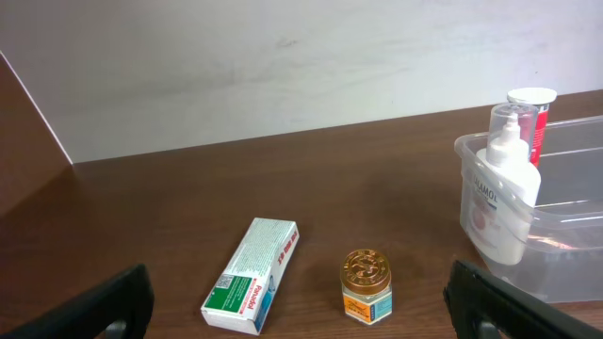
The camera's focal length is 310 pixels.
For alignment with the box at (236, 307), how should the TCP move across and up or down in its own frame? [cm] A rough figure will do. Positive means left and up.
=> (5, -14)
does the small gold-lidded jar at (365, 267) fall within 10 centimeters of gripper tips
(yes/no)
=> No.
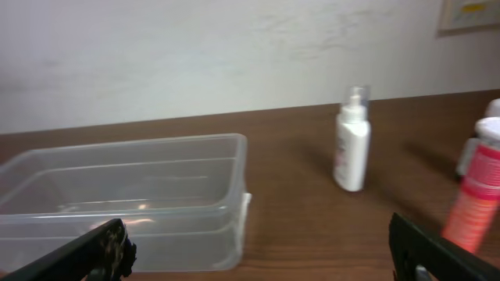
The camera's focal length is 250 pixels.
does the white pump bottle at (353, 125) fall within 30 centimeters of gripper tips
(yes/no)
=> Yes.
